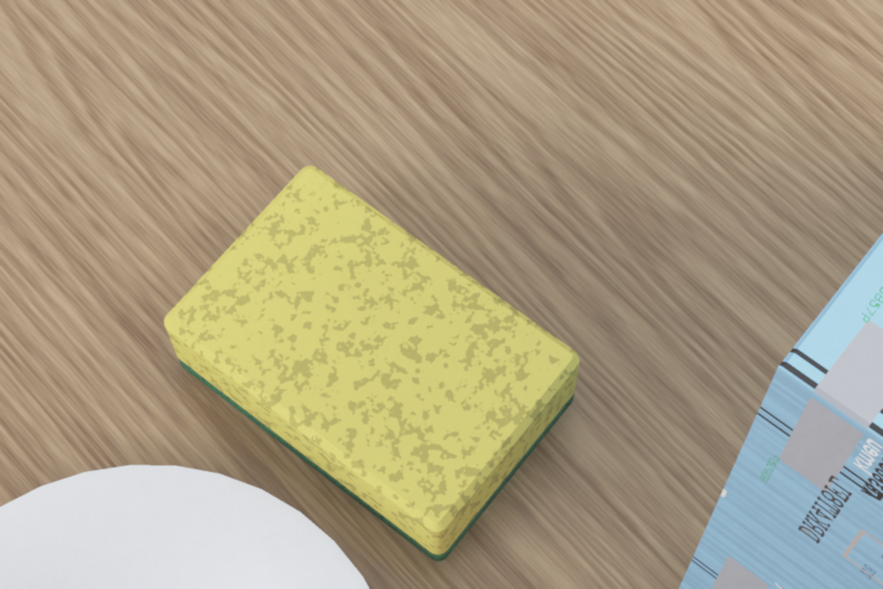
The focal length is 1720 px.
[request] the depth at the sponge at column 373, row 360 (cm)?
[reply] 46.7 cm
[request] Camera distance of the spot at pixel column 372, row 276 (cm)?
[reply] 47.8 cm
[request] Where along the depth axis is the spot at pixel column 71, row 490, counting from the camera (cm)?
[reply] 47.0 cm
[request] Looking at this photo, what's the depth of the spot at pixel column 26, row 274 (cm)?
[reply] 51.4 cm
